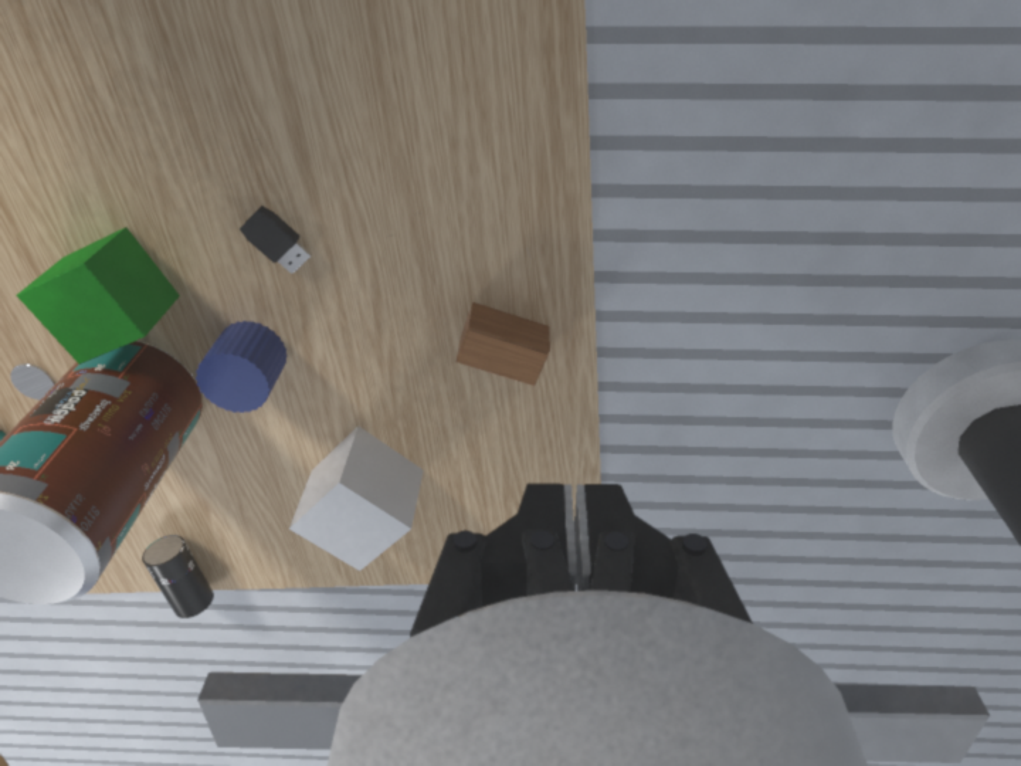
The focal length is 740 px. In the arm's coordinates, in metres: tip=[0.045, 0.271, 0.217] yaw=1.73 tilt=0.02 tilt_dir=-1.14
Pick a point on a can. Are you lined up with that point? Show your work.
Can: at (88, 468)
Where the gripper would land: (561, 187)
Error right in the image ≈ -0.198 m
Error up in the image ≈ -0.091 m
Image right, in the arm's axes = (cos(yaw), sin(yaw)) = (cos(1.73), sin(1.73)) = (-0.159, 0.987)
Image up, in the arm's axes = (-sin(yaw), cos(yaw)) = (-0.987, -0.159)
Move = error right × image right + error up × image up = -0.198 × (-0.159, 0.987) + (-0.091) × (-0.987, -0.159) = (0.121, -0.181) m
Target = tip + move = (0.045, 0.271) + (0.121, -0.181) = (0.166, 0.090) m
Length of the move = √(0.121² + (-0.181)²) = 0.218 m
Lined up (within 0.02 m)? 0.218 ≥ 0.02, so no
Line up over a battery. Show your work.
Battery: at (177, 576)
Where the gripper would land: (561, 187)
Error right in the image ≈ -0.227 m
Error up in the image ≈ -0.241 m
Image right, in the arm's axes = (cos(yaw), sin(yaw)) = (cos(1.73), sin(1.73)) = (-0.159, 0.987)
Image up, in the arm's axes = (-sin(yaw), cos(yaw)) = (-0.987, -0.159)
Move = error right × image right + error up × image up = -0.227 × (-0.159, 0.987) + (-0.241) × (-0.987, -0.159) = (0.274, -0.186) m
Target = tip + move = (0.045, 0.271) + (0.274, -0.186) = (0.319, 0.085) m
Length of the move = √(0.274² + (-0.186)²) = 0.331 m
Lined up already (within 0.02 m)? 0.331 ≥ 0.02, so no
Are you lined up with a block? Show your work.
Block: at (504, 343)
Where the gripper would land: (561, 187)
Error right in the image ≈ -0.025 m
Error up in the image ≈ -0.066 m
Image right, in the arm's axes = (cos(yaw), sin(yaw)) = (cos(1.73), sin(1.73)) = (-0.159, 0.987)
Image up, in the arm's axes = (-sin(yaw), cos(yaw)) = (-0.987, -0.159)
Move = error right × image right + error up × image up = -0.025 × (-0.159, 0.987) + (-0.066) × (-0.987, -0.159) = (0.069, -0.014) m
Target = tip + move = (0.045, 0.271) + (0.069, -0.014) = (0.114, 0.257) m
Length of the move = √(0.069² + (-0.014)²) = 0.070 m
Lined up (within 0.02 m)? 0.070 ≥ 0.02, so no
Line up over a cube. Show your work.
Cube: at (359, 500)
Where the gripper would land: (561, 187)
Error right in the image ≈ -0.098 m
Error up in the image ≈ -0.149 m
Image right, in the arm's axes = (cos(yaw), sin(yaw)) = (cos(1.73), sin(1.73)) = (-0.159, 0.987)
Image up, in the arm's axes = (-sin(yaw), cos(yaw)) = (-0.987, -0.159)
Move = error right × image right + error up × image up = -0.098 × (-0.159, 0.987) + (-0.149) × (-0.987, -0.159) = (0.163, -0.073) m
Target = tip + move = (0.045, 0.271) + (0.163, -0.073) = (0.208, 0.198) m
Length of the move = √(0.163² + (-0.073)²) = 0.179 m
Lined up already (within 0.02 m)? 0.179 ≥ 0.02, so no
